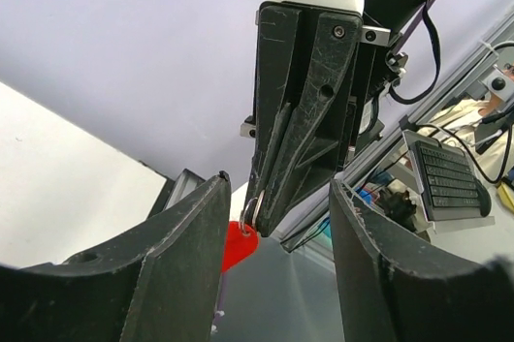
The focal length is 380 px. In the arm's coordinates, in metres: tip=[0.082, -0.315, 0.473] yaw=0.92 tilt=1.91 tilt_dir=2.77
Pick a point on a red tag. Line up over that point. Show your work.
Red tag: pixel (240, 245)
Spot straight below the gripper: below the picture
Error right in the picture ≈ 0.013 m
Error up in the picture ≈ 0.017 m
Picture right, in the arm's axes = (cos(yaw), sin(yaw)) = (cos(0.92), sin(0.92)) = (0.606, 0.796)
Picture up, in the arm's axes = (-sin(yaw), cos(yaw)) = (-0.796, 0.606)
Move = error right × picture right + error up × picture up = 0.013 × (0.606, 0.796) + 0.017 × (-0.796, 0.606) = (-0.006, 0.021) m
Goal = tip + move = (0.082, -0.315) + (-0.006, 0.021) = (0.076, -0.294) m
Distance to move = √((-0.006)² + 0.021²) = 0.022 m
Already lined up (within 0.02 m)? 0.022 ≥ 0.02, so no
